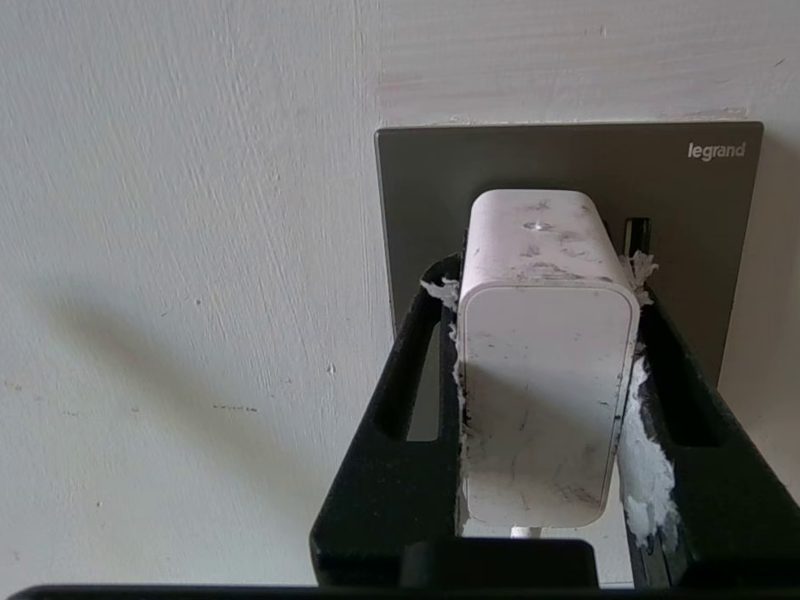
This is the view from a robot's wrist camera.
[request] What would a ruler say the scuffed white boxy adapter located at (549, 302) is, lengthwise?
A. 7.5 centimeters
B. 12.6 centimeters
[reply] A.
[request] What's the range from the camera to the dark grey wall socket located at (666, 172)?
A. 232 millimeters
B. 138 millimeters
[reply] B.
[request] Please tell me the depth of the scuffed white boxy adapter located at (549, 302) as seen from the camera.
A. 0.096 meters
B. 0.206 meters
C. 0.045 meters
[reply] A.
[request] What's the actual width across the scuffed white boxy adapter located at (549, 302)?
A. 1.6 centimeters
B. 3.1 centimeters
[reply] B.
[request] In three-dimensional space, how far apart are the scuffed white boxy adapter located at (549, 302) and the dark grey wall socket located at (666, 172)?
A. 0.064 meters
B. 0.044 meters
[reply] A.
